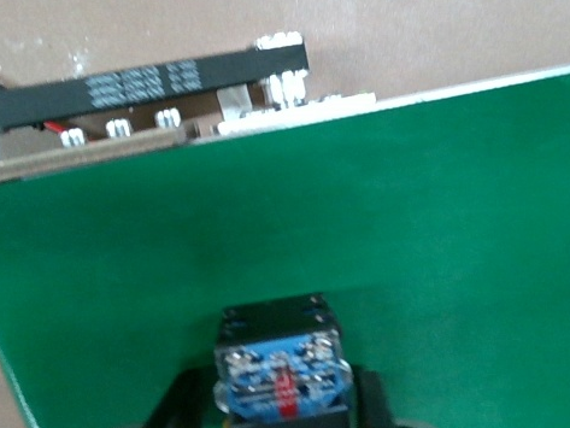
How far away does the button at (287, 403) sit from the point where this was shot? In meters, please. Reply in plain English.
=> Its depth is about 0.124 metres.
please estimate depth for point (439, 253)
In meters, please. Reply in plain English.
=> Estimated at 0.145 metres.
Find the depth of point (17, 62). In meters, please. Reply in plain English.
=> 0.193 metres from the camera.
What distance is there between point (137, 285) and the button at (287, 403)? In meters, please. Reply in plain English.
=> Estimated: 0.058 metres.
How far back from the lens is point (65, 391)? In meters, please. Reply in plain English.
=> Somewhere near 0.154 metres.
